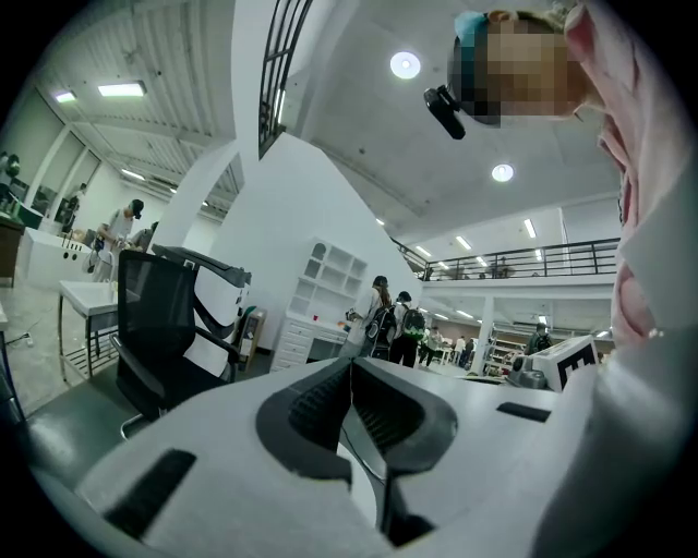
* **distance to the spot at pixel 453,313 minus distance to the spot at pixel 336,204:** 3.2 m
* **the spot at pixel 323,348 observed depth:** 2.5 m
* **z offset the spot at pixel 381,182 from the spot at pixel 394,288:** 2.6 m
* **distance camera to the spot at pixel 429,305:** 5.8 m
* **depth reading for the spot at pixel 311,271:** 2.3 m
